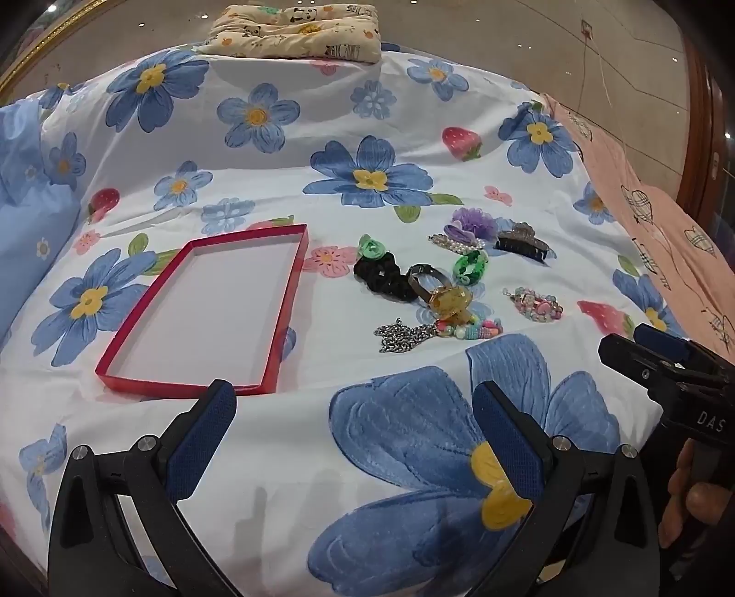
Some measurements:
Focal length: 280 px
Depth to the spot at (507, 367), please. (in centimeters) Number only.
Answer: 21.1
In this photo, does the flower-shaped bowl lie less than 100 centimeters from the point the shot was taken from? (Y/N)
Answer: Not found.
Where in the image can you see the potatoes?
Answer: No potatoes in view.
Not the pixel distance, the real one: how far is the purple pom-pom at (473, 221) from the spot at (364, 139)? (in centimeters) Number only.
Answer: 33.9
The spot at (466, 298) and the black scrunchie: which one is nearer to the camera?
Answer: spot at (466, 298)
